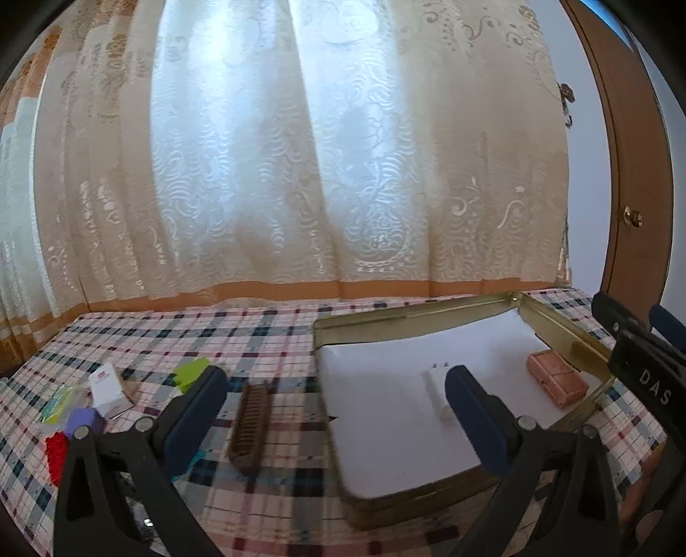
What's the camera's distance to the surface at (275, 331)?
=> 35.1 cm
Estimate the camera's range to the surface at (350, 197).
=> 35.8 cm
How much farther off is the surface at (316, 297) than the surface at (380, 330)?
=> 13.4 cm
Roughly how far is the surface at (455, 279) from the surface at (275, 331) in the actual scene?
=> 30.1 cm
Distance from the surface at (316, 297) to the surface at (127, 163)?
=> 40.9 cm
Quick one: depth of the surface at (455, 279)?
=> 41.3 cm
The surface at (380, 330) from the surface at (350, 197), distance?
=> 19.3 cm
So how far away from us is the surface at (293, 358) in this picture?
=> 29.2 cm
